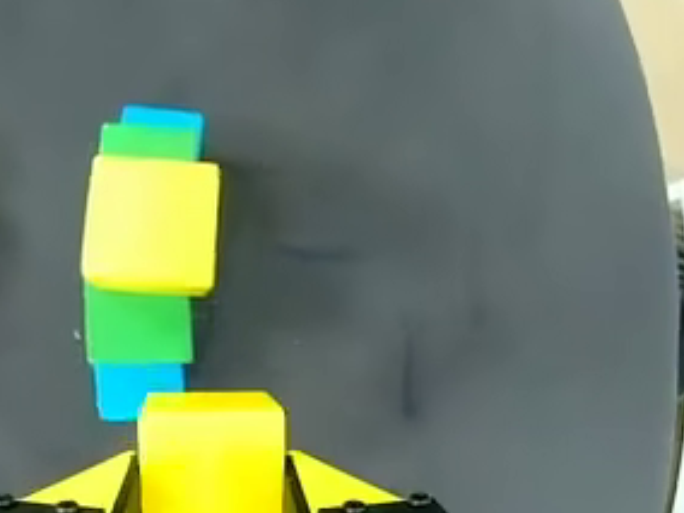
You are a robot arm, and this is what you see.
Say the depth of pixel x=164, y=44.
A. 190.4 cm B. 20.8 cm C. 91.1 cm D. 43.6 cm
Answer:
B. 20.8 cm
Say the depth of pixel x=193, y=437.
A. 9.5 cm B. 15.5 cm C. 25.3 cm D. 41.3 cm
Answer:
A. 9.5 cm
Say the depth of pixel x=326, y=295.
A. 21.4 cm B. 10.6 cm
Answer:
A. 21.4 cm
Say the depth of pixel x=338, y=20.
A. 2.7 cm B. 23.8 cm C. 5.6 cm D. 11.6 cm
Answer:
B. 23.8 cm
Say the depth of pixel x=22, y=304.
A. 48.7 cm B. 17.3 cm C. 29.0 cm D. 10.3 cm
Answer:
B. 17.3 cm
